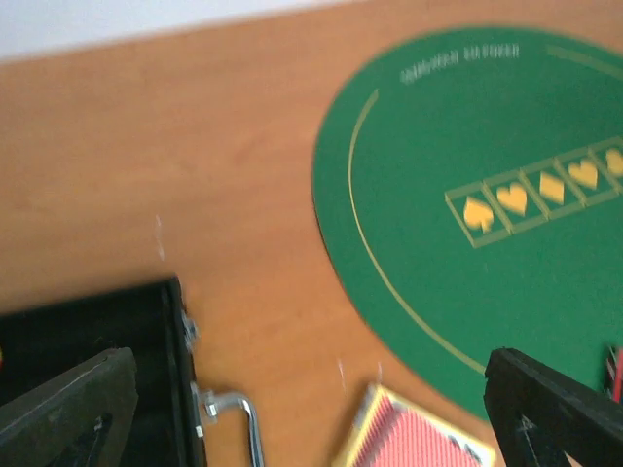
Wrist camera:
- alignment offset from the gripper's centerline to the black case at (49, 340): 198 millimetres left, 121 millimetres down
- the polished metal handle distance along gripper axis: 121 millimetres
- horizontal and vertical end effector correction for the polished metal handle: 67 millimetres left, 149 millimetres down
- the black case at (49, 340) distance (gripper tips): 278 millimetres
